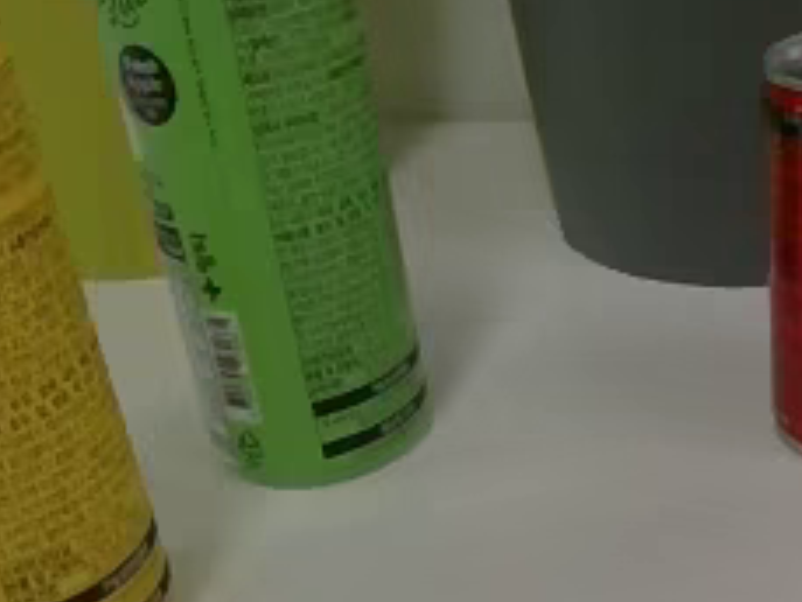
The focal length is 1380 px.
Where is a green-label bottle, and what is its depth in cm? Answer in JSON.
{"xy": [232, 33], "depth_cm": 31.9}
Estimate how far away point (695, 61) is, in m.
0.431
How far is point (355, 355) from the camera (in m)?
0.371
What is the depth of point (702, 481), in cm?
37.1
